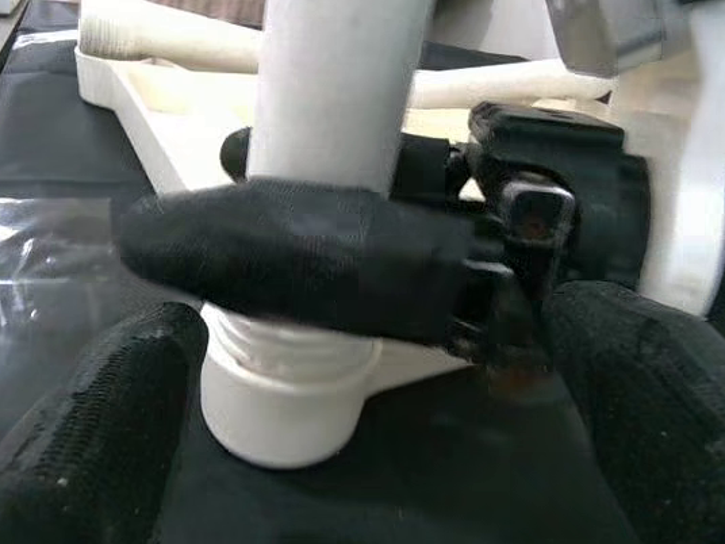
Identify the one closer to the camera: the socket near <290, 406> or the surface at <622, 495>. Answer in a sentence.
Of the socket near <290, 406> and the surface at <622, 495>, nearest the camera position is the surface at <622, 495>.

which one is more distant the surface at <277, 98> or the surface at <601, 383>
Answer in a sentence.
Of the surface at <277, 98> and the surface at <601, 383>, the camera is farther from the surface at <277, 98>.

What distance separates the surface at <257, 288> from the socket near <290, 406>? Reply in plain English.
Straight-line distance, the surface at <257, 288> to the socket near <290, 406>: 0.078 m.

